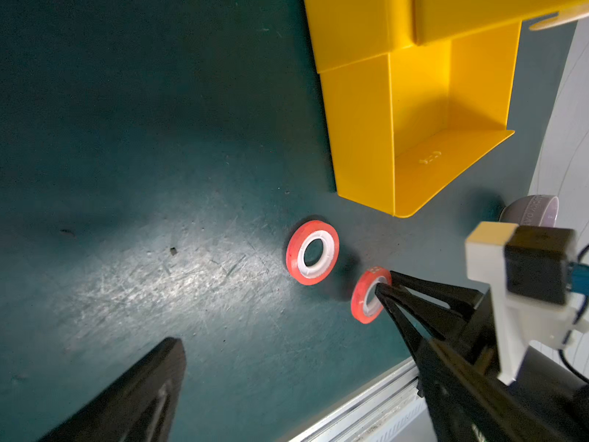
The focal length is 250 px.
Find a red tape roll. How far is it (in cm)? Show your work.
Pixel: (366, 310)
Edge pixels: (360, 321), (379, 267)
Apparent size = sqrt((379 - 360)**2 + (321 - 267)**2) = 57 px
Real size ~ 5.2 cm
Distance from the camera = focal length * real size / apparent size = 250 * 5.2 / 57 = 22.8 cm
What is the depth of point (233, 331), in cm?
18.2
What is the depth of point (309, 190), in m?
0.193
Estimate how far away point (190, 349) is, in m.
0.165
